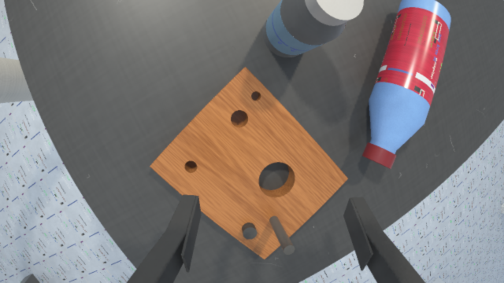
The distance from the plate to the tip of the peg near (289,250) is 0.05 m.
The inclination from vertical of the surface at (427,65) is 78 degrees.
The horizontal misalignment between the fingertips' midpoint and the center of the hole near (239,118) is 0.03 m.
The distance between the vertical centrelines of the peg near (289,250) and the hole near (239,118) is 0.09 m.
